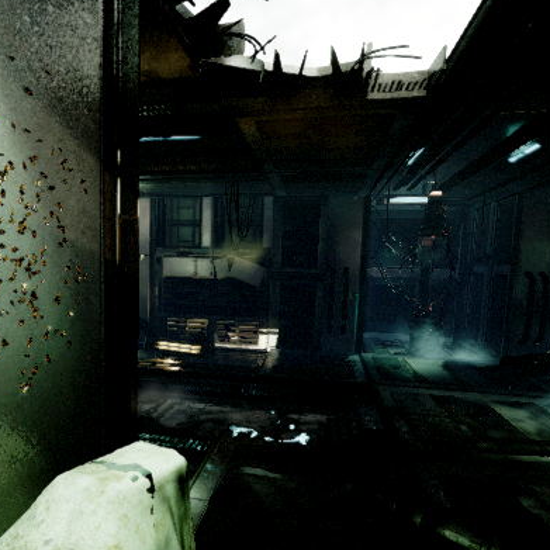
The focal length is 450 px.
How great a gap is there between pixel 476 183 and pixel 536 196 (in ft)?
6.46

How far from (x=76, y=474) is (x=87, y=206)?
1306 millimetres

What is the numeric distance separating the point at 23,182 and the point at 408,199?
1499 cm

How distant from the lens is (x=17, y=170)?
5.22 feet

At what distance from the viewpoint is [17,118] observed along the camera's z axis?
1596 mm

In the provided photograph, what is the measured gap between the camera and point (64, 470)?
1894 mm

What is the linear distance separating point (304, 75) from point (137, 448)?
4.79 meters

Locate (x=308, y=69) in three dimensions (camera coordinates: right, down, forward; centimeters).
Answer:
(32, -224, 533)

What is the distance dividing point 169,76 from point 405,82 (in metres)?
2.64

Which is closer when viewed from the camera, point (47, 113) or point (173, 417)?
point (47, 113)

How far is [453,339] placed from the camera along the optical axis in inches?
641

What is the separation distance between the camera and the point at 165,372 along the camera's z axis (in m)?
9.78

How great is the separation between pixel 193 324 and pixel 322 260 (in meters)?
4.19

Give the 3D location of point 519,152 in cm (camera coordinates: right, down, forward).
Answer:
(516, -257, 1099)

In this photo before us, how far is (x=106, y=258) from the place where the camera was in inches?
91.0

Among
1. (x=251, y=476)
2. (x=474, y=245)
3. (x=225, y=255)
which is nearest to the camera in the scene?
(x=251, y=476)

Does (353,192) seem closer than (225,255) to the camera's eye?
Yes

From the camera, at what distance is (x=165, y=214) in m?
13.3

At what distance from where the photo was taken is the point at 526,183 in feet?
39.9

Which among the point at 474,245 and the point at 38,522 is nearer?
the point at 38,522

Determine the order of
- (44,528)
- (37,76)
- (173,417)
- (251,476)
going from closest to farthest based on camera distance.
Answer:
(44,528) → (37,76) → (251,476) → (173,417)

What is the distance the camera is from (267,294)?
13.1 m

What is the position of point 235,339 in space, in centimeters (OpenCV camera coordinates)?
(-123, 195, 1321)
